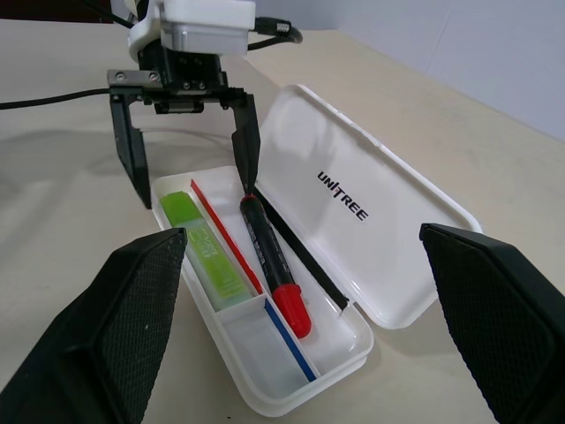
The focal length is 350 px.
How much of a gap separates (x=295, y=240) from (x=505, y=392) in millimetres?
215

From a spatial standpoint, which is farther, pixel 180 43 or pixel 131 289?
pixel 180 43

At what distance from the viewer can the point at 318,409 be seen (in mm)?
189

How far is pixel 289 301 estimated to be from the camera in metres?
0.23

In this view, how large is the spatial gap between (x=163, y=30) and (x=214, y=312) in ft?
0.51

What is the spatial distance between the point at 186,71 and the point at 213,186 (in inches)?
4.56

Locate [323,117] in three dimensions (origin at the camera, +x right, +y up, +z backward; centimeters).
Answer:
(3.8, 7.8, -28.8)

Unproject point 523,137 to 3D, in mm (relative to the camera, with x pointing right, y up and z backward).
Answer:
(421, 128, -591)

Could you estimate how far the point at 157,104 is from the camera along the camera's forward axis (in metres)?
0.25

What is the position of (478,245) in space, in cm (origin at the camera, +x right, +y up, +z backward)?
(4.3, -0.7, -7.5)

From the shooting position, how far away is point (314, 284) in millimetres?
257

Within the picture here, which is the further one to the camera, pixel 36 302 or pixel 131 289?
pixel 36 302

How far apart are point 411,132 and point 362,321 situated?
15.02 inches

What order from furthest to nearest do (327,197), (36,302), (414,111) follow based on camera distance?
(414,111), (327,197), (36,302)

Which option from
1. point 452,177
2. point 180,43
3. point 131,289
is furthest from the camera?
point 452,177

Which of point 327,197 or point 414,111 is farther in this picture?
point 414,111

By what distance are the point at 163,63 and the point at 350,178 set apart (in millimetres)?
152

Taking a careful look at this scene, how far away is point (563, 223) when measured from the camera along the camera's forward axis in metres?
0.40

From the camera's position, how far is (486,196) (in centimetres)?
42.0

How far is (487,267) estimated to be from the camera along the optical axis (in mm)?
70

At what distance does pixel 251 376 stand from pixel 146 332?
0.464 feet

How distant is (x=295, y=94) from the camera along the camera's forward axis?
307mm

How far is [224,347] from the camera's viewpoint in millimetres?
200
